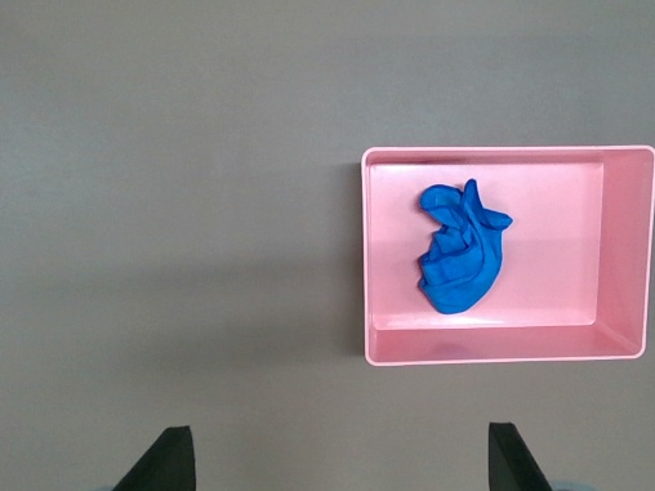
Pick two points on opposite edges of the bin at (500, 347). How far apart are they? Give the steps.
Actual size ≈ 33.3 cm
Edges: (363, 257), (649, 254)
Size in the image = sqrt((649 - 363)^2 + (257 - 254)^2) = 286 px
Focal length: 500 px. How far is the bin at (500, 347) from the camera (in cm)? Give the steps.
Depth = focal length * actual size / size in the image = 500 * 33.3 / 286 = 58.2 cm
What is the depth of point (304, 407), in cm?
66.8
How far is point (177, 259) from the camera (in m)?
0.634
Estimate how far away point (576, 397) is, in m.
0.677
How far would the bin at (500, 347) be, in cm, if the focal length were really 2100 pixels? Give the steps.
Depth = focal length * actual size / size in the image = 2100 * 33.3 / 286 = 244.5 cm
